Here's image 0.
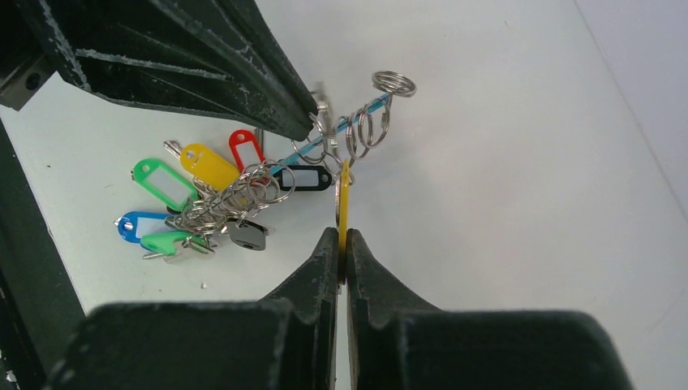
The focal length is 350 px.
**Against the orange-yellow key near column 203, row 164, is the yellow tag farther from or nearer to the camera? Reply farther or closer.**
Closer.

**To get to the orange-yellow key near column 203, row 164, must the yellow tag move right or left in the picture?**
Left.

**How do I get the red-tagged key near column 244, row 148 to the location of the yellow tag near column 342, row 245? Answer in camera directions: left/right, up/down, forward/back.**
Right: 0.082 meters; down: 0.056 meters; back: 0.162 meters.

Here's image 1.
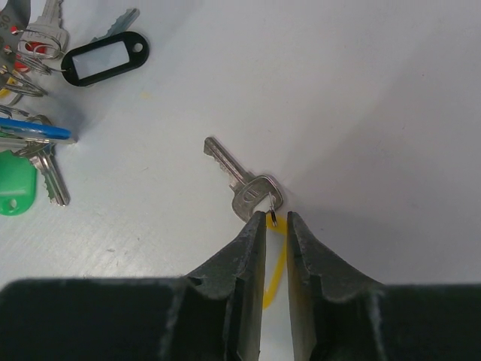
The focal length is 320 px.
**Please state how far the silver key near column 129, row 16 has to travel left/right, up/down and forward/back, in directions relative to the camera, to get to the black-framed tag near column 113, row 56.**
Left: 0.007 meters; down: 0.024 meters; back: 0.004 meters.

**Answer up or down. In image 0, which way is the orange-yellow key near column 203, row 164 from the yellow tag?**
Up.

